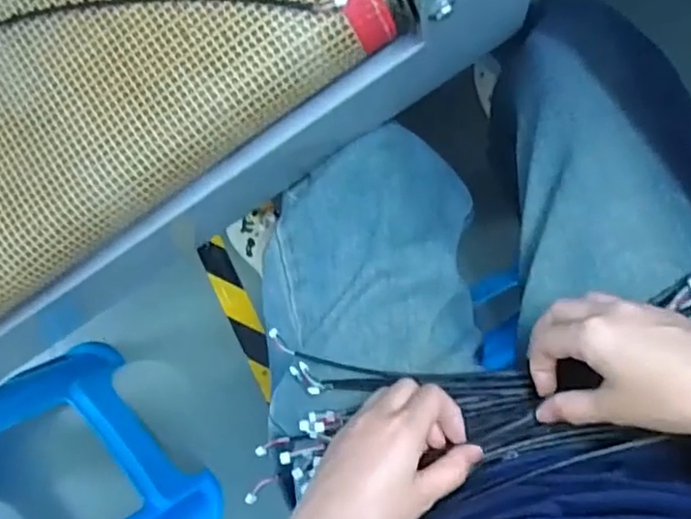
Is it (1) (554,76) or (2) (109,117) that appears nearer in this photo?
(2) (109,117)

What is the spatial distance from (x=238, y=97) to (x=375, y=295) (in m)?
0.17

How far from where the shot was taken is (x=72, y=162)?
1.280ft

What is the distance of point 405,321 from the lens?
0.45 meters

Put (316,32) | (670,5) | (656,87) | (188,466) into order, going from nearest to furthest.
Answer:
(316,32) < (656,87) < (670,5) < (188,466)

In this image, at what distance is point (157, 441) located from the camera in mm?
906

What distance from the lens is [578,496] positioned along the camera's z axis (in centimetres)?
34.8

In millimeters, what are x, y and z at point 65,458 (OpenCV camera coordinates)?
(-451, 321, 1008)

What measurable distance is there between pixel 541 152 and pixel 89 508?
947 millimetres

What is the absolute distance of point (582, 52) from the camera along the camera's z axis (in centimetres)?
46.0

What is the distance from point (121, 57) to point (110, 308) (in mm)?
683

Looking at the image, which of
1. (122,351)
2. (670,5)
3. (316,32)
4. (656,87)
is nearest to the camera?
(316,32)

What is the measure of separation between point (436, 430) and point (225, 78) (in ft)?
0.81

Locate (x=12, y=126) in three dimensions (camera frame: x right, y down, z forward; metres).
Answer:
(-0.209, -0.083, 0.397)

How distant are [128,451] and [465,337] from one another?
0.60 metres

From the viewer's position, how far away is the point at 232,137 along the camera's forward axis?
1.288 ft

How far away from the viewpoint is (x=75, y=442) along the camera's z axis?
1.01 metres

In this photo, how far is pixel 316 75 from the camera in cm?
38.2

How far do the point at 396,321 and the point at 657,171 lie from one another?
0.20m

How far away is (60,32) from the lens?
395mm

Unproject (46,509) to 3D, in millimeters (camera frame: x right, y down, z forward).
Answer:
(-481, 403, 1004)
